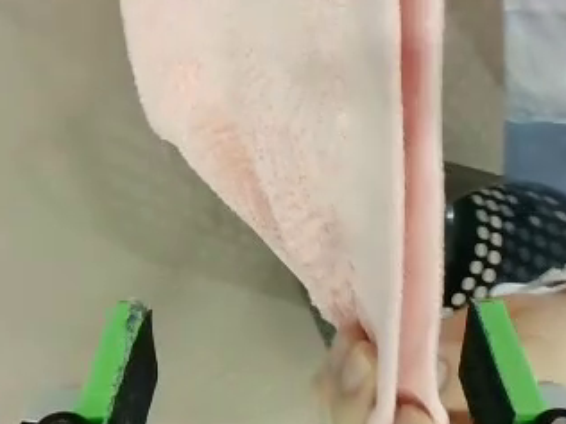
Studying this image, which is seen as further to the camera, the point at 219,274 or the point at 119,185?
the point at 219,274

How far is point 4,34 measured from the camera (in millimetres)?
490

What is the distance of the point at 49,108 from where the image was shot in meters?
0.523

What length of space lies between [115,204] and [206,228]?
0.291 feet

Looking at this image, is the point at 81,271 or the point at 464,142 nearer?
the point at 81,271

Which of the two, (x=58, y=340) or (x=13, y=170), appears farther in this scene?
(x=58, y=340)

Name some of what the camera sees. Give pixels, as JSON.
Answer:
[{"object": "towel", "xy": [282, 22]}]

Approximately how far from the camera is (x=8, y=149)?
0.524 m

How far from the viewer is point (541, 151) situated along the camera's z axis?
1799 millimetres

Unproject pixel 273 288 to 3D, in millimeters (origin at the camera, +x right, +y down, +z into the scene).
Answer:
(-10, 78, 650)

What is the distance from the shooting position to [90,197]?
562 millimetres

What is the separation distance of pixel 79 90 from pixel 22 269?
17.5cm

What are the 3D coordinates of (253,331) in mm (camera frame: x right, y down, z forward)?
(-30, 124, 661)

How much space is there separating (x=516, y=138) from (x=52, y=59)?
59.67 inches

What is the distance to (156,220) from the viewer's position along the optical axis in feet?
1.929

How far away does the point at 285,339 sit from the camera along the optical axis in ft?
2.217

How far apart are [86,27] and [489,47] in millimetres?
397

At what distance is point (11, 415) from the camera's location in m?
0.612
